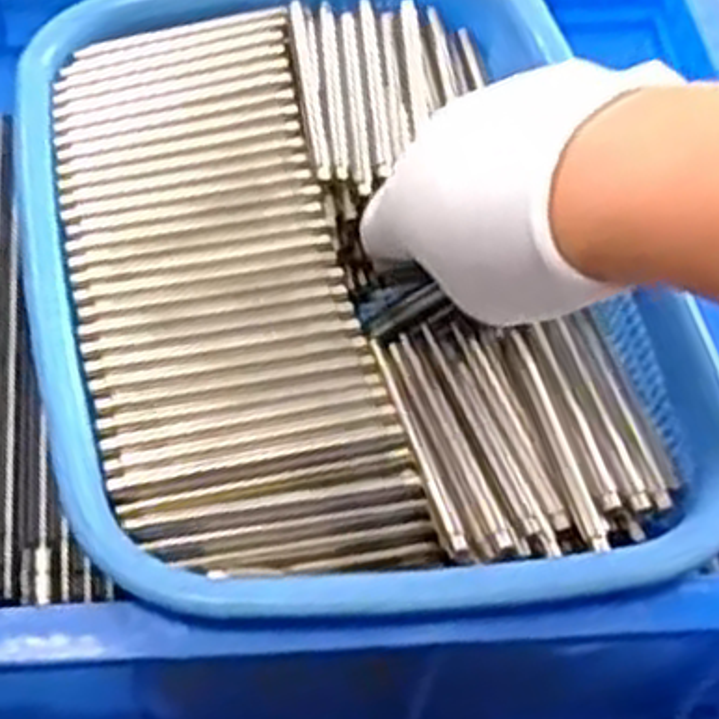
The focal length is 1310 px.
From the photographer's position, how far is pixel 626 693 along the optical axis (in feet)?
1.541

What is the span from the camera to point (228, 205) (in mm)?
475

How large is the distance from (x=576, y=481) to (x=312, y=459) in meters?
0.081

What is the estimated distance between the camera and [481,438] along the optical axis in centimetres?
43.0

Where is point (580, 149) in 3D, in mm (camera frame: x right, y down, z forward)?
(58, -56, 363)

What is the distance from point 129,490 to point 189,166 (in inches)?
5.73

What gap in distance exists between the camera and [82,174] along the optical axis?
0.476 m

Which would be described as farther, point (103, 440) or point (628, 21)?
point (628, 21)

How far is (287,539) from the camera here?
1.322 feet

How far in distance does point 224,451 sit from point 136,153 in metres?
0.138

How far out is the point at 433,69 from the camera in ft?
1.722

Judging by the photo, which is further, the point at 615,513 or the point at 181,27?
the point at 181,27

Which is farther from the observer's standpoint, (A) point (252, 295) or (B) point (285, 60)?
(B) point (285, 60)

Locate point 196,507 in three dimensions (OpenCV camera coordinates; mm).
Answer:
(-50, 45, 397)

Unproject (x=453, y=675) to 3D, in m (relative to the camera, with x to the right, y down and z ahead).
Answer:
(0.031, 0.108, 0.461)

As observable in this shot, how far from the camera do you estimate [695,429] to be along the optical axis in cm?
42.8

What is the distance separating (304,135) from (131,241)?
0.267ft

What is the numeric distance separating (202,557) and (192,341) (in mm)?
77

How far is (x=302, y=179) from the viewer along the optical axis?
1.593ft

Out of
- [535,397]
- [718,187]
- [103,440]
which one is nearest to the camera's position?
[718,187]

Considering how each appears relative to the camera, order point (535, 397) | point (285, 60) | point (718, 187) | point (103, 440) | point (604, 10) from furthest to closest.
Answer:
point (604, 10) > point (285, 60) > point (535, 397) > point (103, 440) > point (718, 187)

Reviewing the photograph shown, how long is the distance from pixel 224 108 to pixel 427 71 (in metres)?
0.083

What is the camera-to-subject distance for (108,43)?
1.704 ft
